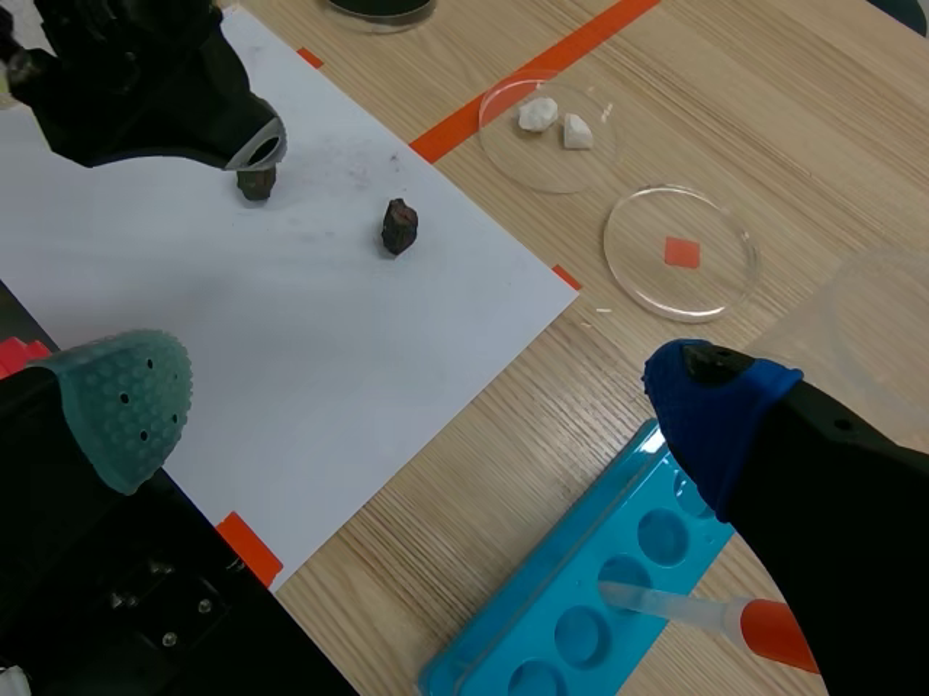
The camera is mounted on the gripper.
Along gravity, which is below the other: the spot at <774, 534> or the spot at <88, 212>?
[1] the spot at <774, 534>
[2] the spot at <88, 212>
[2] the spot at <88, 212>
